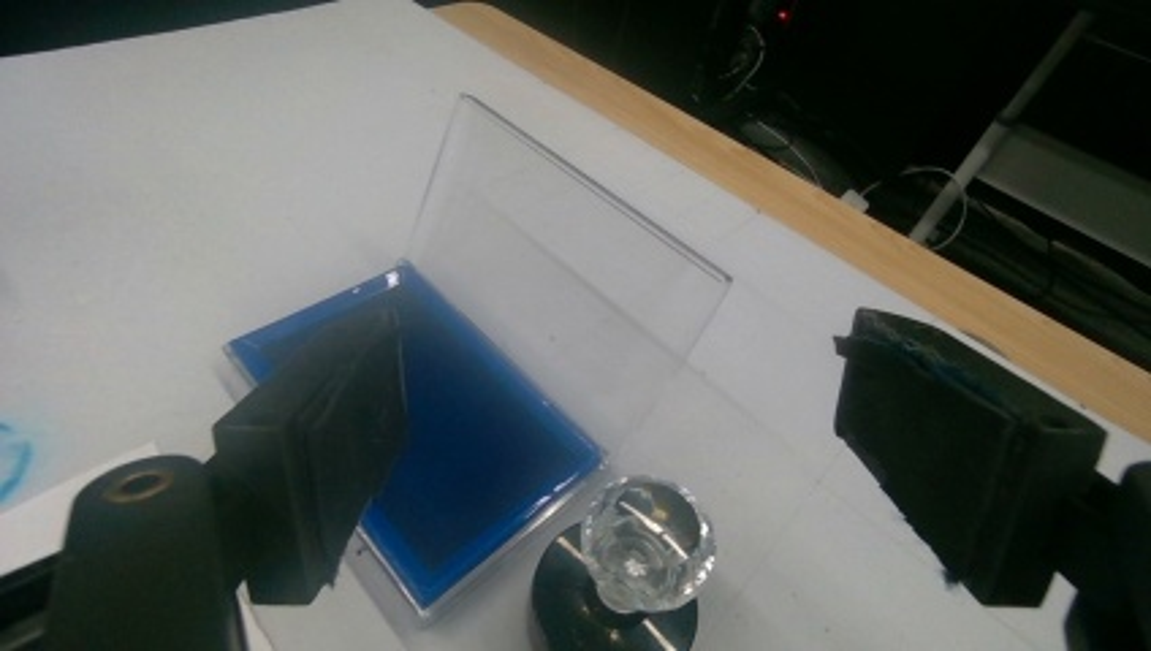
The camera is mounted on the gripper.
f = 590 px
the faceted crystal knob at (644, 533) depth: 6 inches
